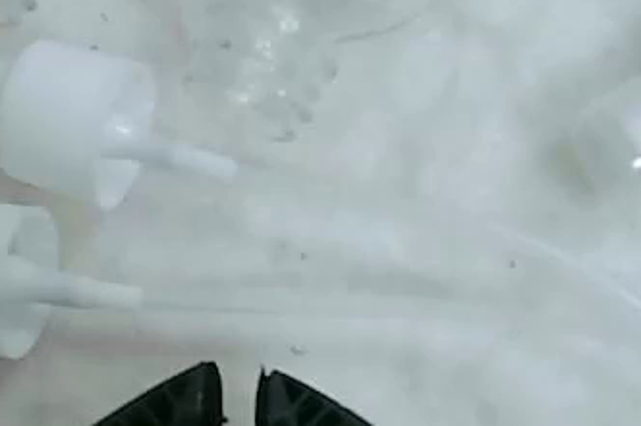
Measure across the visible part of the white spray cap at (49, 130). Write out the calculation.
True size: about 2.1 cm
Edge pixels: (33, 183), (76, 49)
Size in the image = sqrt((76 - 33)^2 + (183 - 49)^2) = 141 px
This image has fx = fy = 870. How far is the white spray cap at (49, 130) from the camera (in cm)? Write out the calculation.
Depth = focal length * true size / size in the image = 870 * 2.1 / 141 = 13.0 cm
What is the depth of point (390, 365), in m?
0.139
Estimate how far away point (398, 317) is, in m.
0.140
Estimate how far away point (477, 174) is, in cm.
14.2
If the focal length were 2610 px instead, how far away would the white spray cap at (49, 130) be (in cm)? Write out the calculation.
Depth = focal length * true size / size in the image = 2610 * 2.1 / 141 = 38.9 cm
